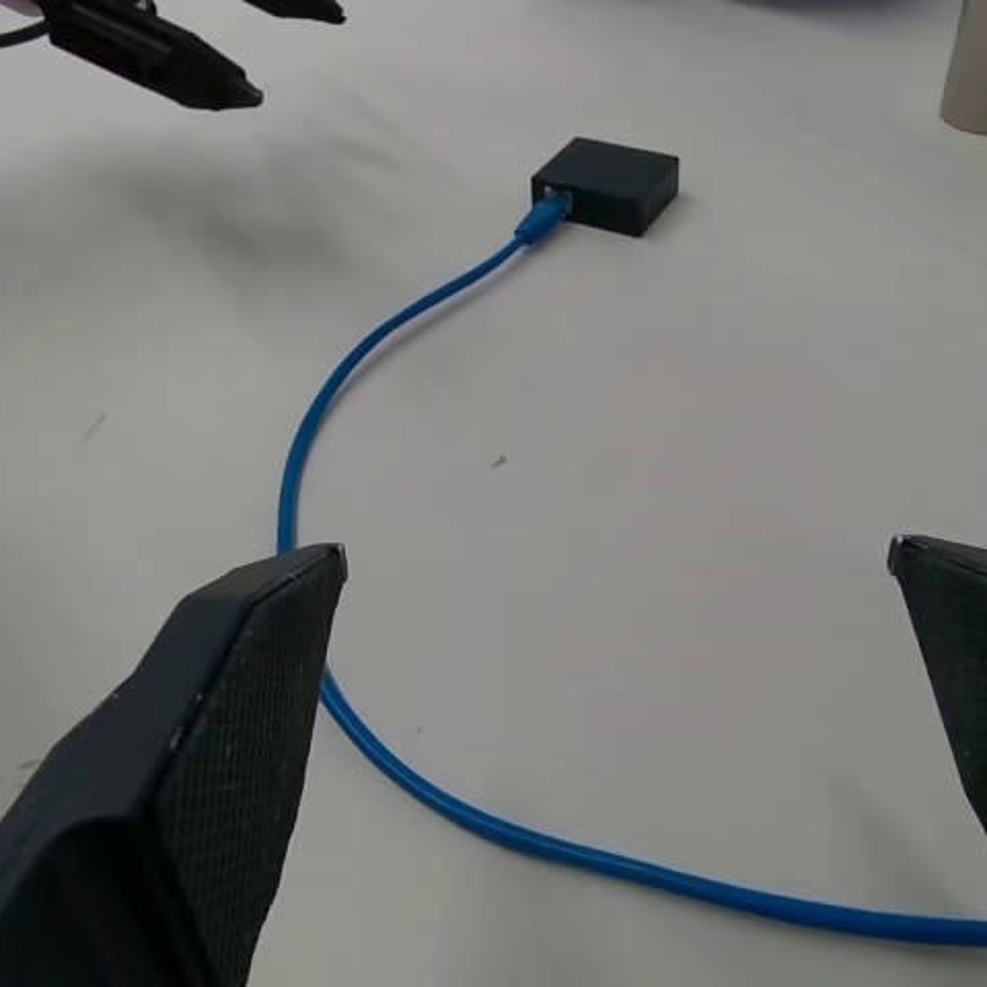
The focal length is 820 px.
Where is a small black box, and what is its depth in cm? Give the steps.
Pixel: (619, 186)
Endpoints: (536, 172), (671, 199)
Span in the image = sqrt((671 - 536)^2 + (199 - 172)^2) = 138 px
True span: about 6.1 cm
Distance from the camera = focal length * true span / span in the image = 820 * 6.1 / 138 = 36.2 cm
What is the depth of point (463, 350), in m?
0.31
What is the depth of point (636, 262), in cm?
34.7
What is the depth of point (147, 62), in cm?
31.5
